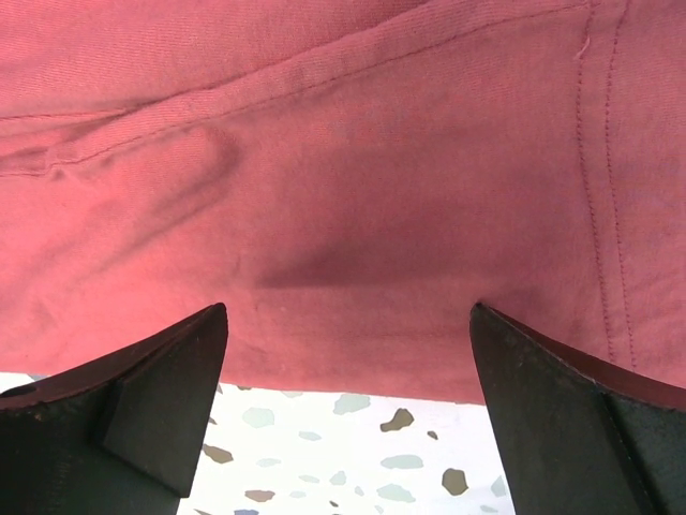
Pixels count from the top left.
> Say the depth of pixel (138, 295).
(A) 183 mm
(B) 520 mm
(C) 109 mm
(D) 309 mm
A
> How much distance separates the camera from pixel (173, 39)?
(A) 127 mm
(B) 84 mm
A
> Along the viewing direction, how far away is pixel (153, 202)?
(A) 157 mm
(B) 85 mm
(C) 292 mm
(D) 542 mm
A
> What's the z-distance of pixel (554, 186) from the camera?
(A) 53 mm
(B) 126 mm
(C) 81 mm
B
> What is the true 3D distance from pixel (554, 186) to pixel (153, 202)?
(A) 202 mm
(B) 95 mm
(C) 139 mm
C
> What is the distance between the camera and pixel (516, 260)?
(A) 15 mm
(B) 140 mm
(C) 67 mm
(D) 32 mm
B
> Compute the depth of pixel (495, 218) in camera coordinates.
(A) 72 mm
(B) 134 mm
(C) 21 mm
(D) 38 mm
B
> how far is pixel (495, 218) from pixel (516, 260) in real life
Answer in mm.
17 mm
